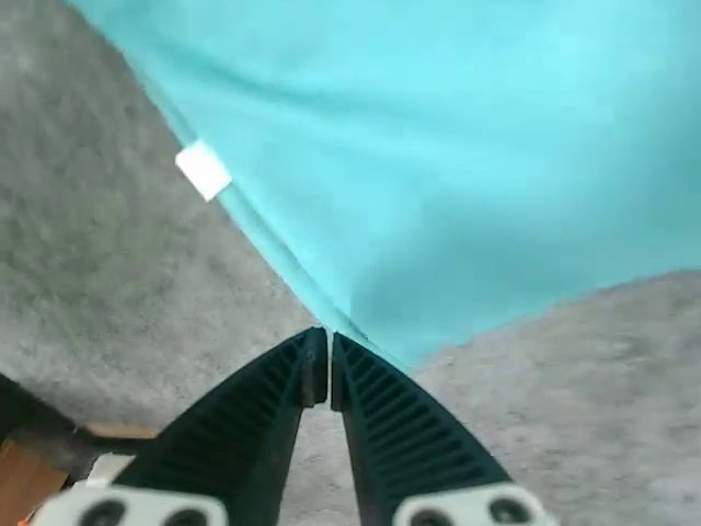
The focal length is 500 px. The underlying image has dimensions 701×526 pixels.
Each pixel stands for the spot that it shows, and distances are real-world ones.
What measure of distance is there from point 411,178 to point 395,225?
0.057 feet

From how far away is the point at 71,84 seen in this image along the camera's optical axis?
147mm

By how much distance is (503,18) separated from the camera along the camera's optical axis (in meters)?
0.127

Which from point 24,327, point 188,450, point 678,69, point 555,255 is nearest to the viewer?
point 188,450

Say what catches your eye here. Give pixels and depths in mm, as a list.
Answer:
- white tag (205, 171): 160 mm

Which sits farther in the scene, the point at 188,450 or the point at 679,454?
the point at 679,454

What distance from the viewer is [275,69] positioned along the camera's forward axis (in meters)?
0.140

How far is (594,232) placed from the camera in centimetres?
15.9

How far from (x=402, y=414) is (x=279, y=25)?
4.05 inches

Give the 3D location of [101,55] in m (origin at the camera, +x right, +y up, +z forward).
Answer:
(-0.070, 0.058, 0.142)

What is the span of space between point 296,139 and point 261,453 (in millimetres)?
95

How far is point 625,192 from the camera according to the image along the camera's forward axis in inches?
5.92

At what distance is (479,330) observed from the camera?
188 millimetres

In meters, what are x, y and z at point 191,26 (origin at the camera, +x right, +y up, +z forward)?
(-0.042, 0.063, 0.135)

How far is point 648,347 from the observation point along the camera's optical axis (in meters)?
0.185

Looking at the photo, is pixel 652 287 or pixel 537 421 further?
pixel 537 421

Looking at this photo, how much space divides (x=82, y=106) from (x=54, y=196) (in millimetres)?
37

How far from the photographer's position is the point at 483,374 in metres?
0.201
